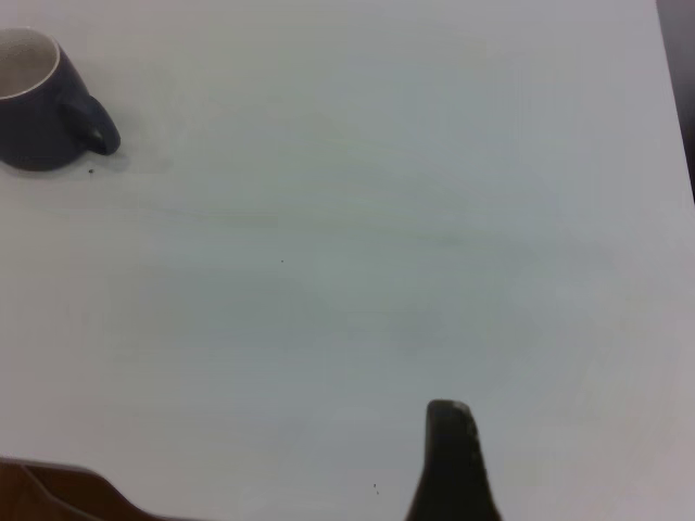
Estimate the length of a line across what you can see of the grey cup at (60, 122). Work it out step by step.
Physical size ~ 10.1 cm
Edges: (60, 46), (60, 167)
Apparent size = 167 - 46 = 121 px
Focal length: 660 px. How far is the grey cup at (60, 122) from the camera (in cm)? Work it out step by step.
Distance = focal length * physical size / apparent size = 660 * 10.1 / 121 = 55.1 cm
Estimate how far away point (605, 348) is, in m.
0.49
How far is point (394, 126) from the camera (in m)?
0.59
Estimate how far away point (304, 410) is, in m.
0.47
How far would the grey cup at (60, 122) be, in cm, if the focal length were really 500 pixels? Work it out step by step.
Distance = focal length * physical size / apparent size = 500 * 10.1 / 121 = 41.7 cm
